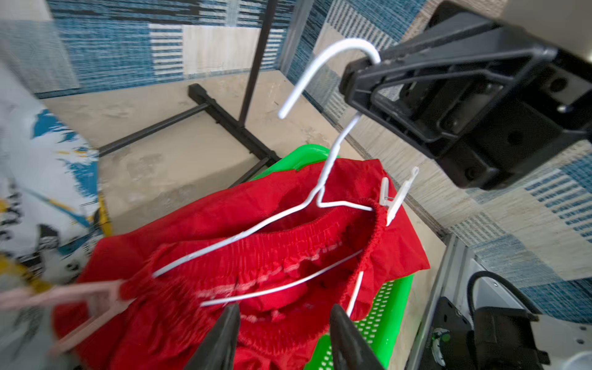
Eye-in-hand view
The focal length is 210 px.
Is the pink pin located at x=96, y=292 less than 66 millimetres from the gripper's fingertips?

No.

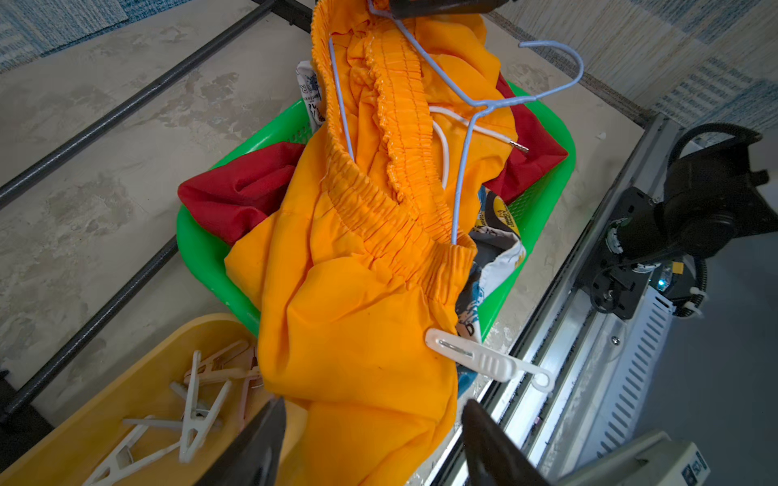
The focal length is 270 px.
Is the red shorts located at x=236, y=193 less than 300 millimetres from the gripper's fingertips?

Yes.

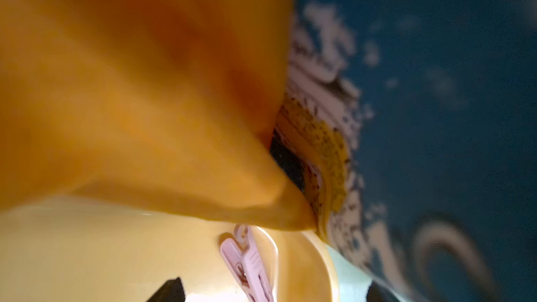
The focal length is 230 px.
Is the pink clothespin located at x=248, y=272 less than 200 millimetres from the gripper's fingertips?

Yes.

